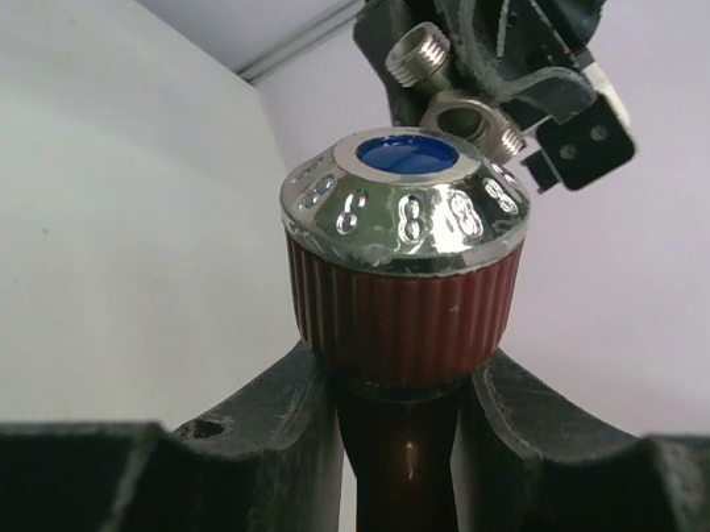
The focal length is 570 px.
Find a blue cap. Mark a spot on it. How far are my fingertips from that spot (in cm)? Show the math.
Where the fingertips would meet: at (399, 316), depth ≈ 14.9 cm
Blue cap: at (409, 153), depth ≈ 9.3 cm
Ahead = object depth − fingertip depth = 9.3 − 14.9 = -5.6 cm
Right of the fingertips ≈ 0.2 cm
Down from the fingertips ≈ -3.3 cm
Distance = √(ahead² + right² + down²) = √((-5.6)² + 0.2² + (-3.3)²) = 6.5 cm
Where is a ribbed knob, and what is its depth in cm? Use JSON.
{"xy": [406, 292], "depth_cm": 8.1}
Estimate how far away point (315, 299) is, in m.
0.089
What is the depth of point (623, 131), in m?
0.292
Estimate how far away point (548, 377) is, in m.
0.789
